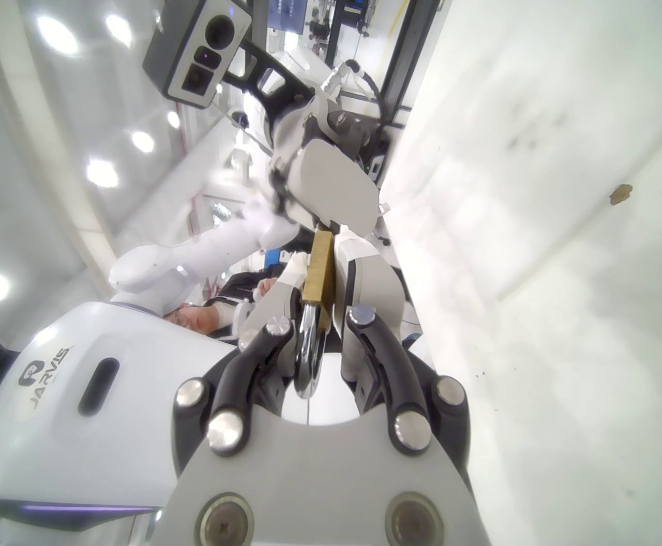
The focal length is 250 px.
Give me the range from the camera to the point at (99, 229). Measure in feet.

10 ft

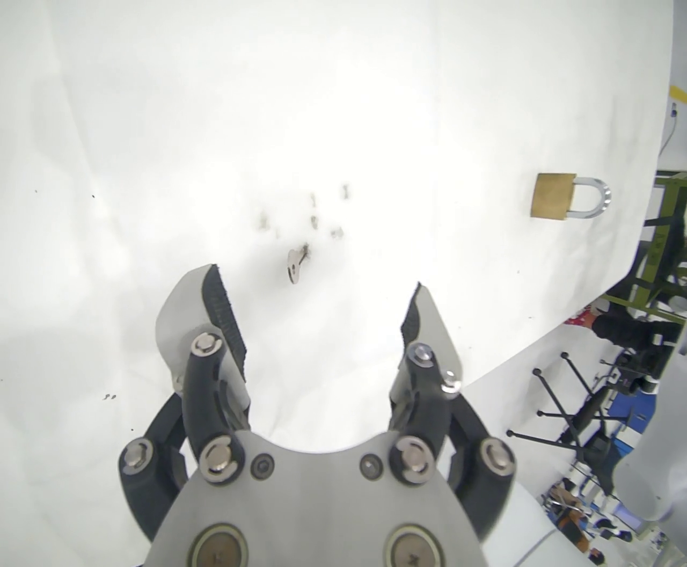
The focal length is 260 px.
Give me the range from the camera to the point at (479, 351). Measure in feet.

1 ft

